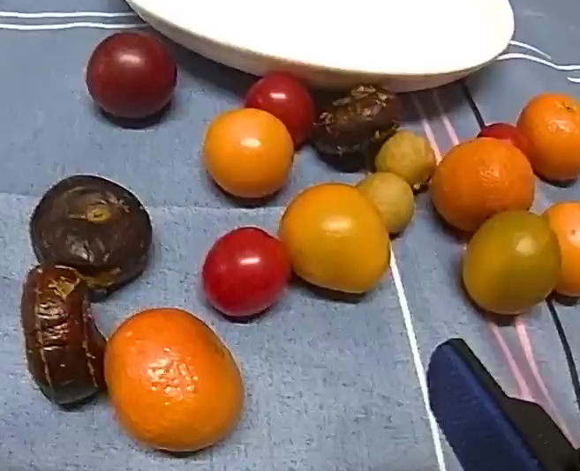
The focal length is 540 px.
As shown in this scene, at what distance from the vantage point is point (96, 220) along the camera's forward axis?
18.0cm

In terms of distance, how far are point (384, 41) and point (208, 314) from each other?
20.6 centimetres

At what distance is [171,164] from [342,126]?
0.246 ft

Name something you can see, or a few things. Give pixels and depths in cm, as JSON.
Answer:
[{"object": "orange", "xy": [175, 378], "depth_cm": 13.7}]

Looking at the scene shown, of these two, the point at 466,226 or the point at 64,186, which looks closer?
the point at 64,186

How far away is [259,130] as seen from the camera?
0.209m

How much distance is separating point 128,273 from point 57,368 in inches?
2.00

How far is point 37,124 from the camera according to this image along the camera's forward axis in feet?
0.754

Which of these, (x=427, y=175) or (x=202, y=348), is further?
(x=427, y=175)

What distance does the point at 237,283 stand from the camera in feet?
0.582

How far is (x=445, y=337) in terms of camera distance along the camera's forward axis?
7.79 inches

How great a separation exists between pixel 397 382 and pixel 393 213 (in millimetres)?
65

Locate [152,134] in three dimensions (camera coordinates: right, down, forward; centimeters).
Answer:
(-6.2, -4.6, 23.8)

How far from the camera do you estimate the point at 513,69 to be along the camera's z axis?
32.2 cm

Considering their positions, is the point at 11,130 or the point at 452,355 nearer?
the point at 452,355

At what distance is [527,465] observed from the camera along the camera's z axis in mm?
72

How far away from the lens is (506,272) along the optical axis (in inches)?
7.34

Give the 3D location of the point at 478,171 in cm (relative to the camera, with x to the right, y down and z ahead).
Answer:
(7.6, -2.4, 20.6)
